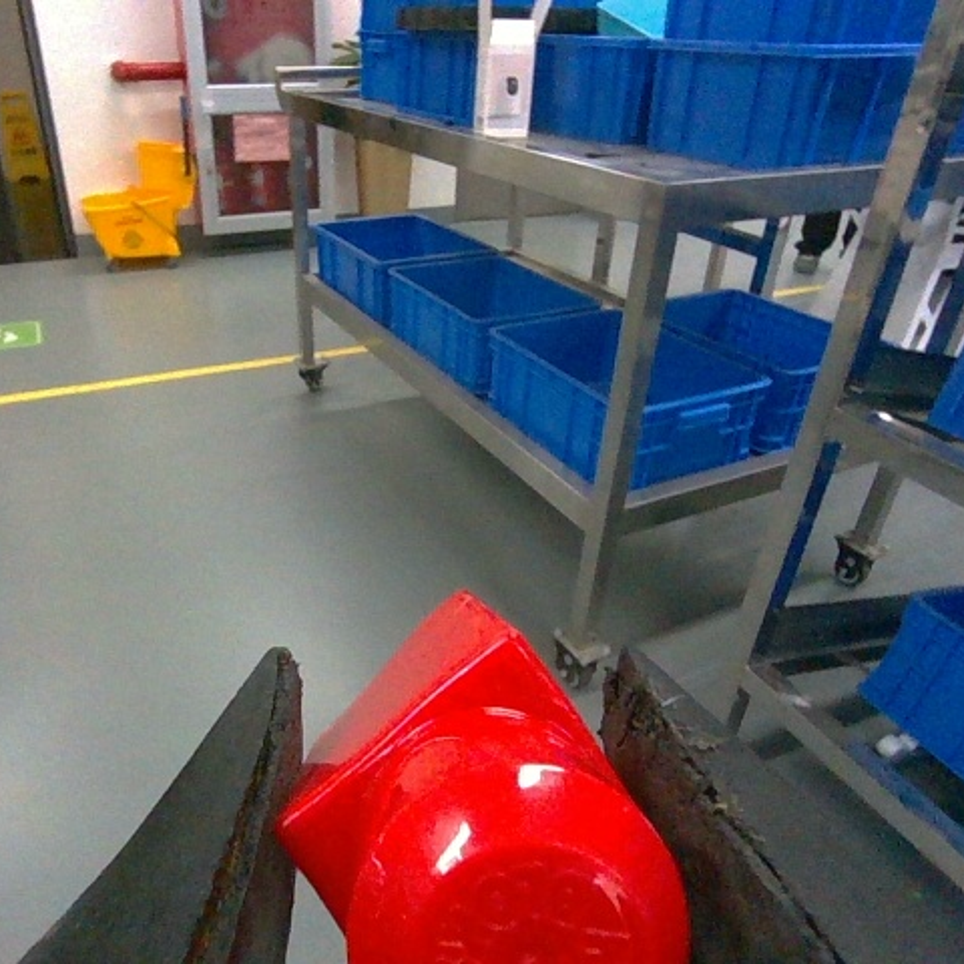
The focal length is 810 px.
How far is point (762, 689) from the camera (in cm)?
115.8
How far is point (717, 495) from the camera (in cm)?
140.3
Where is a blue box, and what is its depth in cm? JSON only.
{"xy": [936, 683], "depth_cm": 103.3}
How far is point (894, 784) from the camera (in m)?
1.006
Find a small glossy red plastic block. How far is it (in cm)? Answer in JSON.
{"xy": [462, 824], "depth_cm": 6.7}
